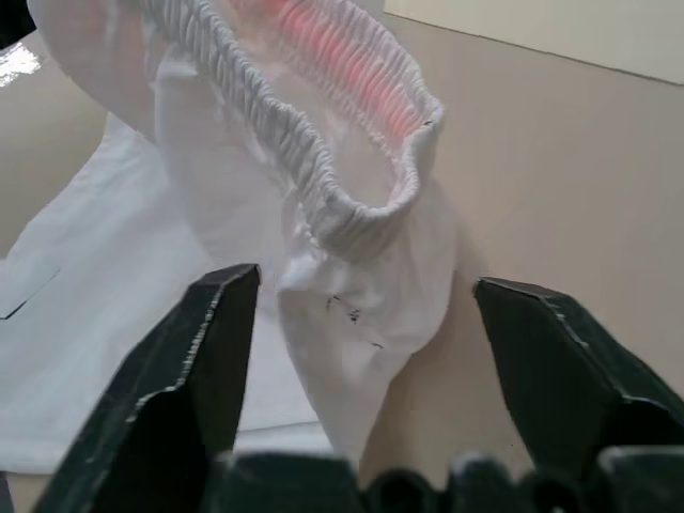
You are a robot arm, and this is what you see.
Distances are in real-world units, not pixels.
dist the spot at pixel column 67, row 399 to the spot at pixel column 33, row 275:
4 in
the spot at pixel column 191, row 39 / the spot at pixel column 61, row 252 distance:
9 in
the spot at pixel column 61, row 252 depth:
11 in
